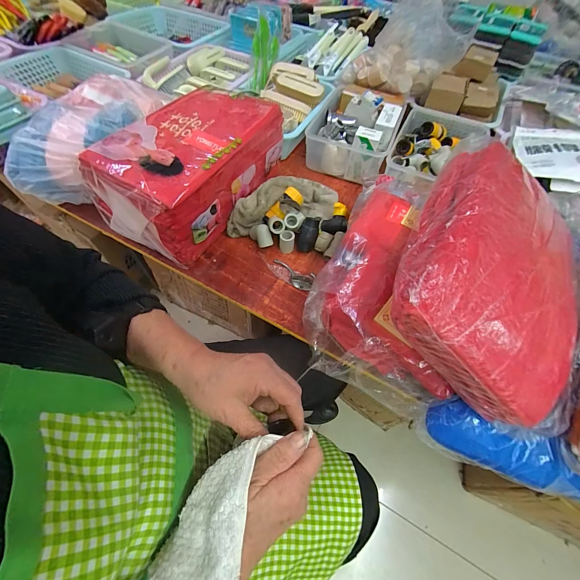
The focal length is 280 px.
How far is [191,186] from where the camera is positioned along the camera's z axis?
0.40m

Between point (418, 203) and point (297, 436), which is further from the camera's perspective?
point (418, 203)

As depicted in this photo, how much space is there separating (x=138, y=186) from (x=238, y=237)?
196 mm

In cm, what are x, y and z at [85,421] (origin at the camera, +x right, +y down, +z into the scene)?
(-13.4, 8.6, 18.2)

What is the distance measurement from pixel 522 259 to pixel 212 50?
3.234 ft

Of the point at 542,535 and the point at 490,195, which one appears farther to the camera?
the point at 542,535

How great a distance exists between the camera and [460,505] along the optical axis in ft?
2.38

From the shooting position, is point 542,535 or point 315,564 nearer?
point 315,564

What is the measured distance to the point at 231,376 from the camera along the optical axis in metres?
0.25

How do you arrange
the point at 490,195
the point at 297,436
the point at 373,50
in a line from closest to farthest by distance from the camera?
1. the point at 297,436
2. the point at 490,195
3. the point at 373,50

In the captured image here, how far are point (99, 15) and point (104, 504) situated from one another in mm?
1435

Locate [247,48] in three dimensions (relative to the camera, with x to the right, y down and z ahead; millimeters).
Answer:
(-125, -706, 814)

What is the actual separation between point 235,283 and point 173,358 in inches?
9.09

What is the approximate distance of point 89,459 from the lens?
7.02 inches

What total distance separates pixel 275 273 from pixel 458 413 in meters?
0.33

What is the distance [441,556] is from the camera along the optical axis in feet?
2.20

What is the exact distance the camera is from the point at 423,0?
579 mm

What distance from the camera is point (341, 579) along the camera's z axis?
65.0 cm

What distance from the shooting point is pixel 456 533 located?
0.69 meters

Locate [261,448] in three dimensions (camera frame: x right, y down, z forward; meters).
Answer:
(-0.025, 0.142, 0.248)

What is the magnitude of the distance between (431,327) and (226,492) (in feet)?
0.72

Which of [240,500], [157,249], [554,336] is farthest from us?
[157,249]

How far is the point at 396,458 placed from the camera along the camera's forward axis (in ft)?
2.70
